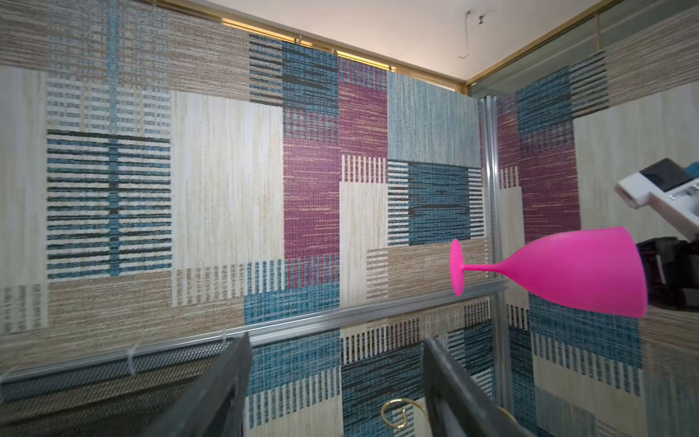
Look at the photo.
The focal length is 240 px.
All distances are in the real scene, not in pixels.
Q1. If I drew a straight line from the point at 94,313 to the point at 98,321, how long would it be? Tell me briefly.
A1. I'd say 1.4 cm.

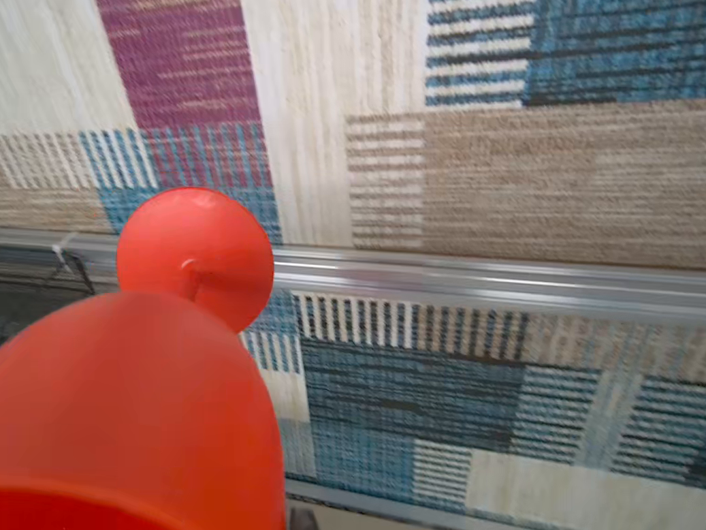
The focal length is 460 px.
Q2. If I drew a straight line from the point at 136,114 to the point at 573,447, how long would it be? Tell me briefly.
A2. I'd say 59.2 cm.

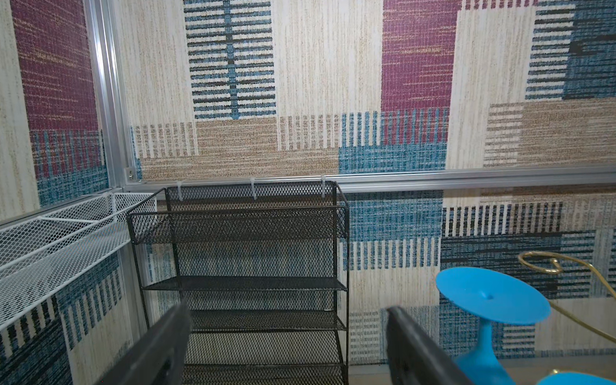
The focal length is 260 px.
Q3. If I drew a straight line from the point at 100,149 to the point at 278,307, how long would it be? Tell me briefly.
A3. I'd say 45.2 cm.

